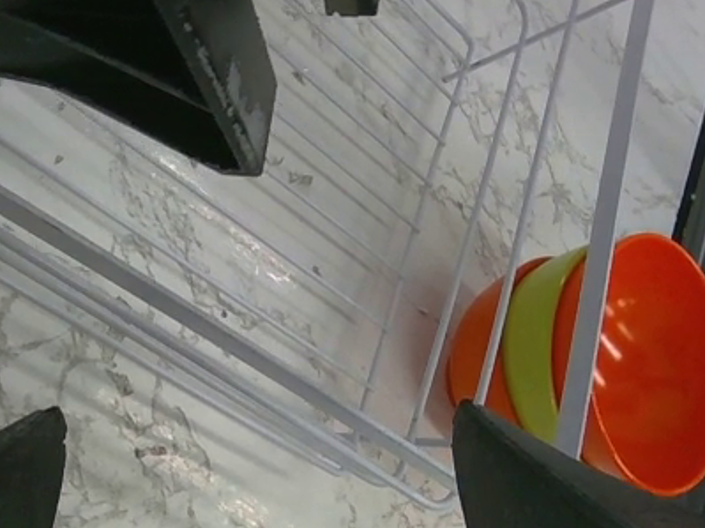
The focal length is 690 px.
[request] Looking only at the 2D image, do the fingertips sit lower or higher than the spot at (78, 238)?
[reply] lower
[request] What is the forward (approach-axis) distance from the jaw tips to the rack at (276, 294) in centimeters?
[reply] 13.7
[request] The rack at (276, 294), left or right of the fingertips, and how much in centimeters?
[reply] right by 0.7
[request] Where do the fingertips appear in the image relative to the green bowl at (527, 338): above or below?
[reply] below
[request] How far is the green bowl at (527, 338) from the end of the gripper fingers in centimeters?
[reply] 18.3
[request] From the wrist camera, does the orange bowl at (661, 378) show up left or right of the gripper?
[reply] right
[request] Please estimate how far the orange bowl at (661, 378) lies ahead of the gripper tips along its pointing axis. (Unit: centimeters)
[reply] 11.4
